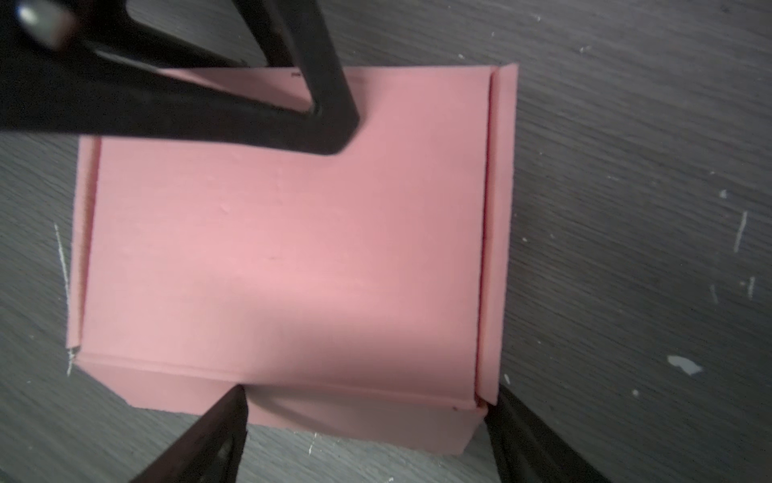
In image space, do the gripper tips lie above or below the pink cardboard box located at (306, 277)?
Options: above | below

below

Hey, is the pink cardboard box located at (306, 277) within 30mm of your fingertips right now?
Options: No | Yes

No

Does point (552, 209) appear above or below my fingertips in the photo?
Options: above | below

above

